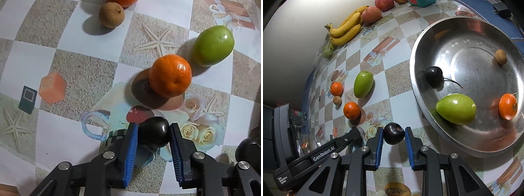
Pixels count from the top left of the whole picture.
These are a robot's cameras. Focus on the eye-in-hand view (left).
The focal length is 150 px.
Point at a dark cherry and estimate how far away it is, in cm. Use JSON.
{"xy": [153, 136], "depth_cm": 11.6}
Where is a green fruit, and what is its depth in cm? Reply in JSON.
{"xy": [213, 48], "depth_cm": 13.0}
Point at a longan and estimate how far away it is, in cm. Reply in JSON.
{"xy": [111, 14], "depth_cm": 12.1}
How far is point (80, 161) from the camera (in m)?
0.117
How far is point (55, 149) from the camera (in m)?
0.112
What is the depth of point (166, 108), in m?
0.144
